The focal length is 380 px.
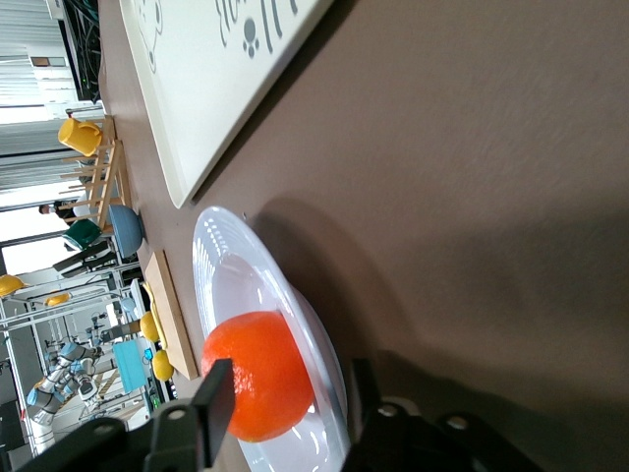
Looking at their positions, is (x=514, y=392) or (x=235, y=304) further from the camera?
(x=235, y=304)

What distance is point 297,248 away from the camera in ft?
0.726

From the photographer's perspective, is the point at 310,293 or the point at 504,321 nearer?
the point at 504,321

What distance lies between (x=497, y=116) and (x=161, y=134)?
1.354 ft

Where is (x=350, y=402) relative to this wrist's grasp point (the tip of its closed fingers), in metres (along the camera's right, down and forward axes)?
(0.026, 0.015, 0.009)

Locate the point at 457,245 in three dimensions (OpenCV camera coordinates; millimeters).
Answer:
(45, 2, 121)

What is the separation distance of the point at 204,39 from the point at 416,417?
26.5cm

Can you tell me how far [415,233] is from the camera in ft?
0.447

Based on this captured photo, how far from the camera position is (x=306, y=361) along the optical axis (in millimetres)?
160

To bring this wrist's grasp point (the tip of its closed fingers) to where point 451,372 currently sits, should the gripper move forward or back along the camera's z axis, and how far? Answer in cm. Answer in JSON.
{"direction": "back", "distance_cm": 2.8}

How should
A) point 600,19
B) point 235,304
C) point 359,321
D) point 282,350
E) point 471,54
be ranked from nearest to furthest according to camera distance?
point 600,19 → point 471,54 → point 359,321 → point 282,350 → point 235,304

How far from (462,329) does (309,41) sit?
133mm

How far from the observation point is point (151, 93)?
438 mm

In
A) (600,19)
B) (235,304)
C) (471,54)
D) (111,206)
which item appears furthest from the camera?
(111,206)

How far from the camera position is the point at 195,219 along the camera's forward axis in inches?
16.69

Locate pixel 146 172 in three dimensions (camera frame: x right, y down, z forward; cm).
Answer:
(-29.8, -11.4, 66.4)

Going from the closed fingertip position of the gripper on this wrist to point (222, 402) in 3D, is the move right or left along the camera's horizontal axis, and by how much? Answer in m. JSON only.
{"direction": "left", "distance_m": 0.025}

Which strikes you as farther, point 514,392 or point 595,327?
point 514,392

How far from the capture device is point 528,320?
0.106m

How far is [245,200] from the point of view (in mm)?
276

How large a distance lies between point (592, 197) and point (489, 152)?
0.092 ft

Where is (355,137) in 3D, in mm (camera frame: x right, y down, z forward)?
(15, -41, 153)

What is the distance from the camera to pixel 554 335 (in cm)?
10.0

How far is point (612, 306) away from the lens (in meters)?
0.087

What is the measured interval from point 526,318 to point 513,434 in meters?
0.042

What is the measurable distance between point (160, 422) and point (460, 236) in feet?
0.349

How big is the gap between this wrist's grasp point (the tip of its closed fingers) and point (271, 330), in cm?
4.6
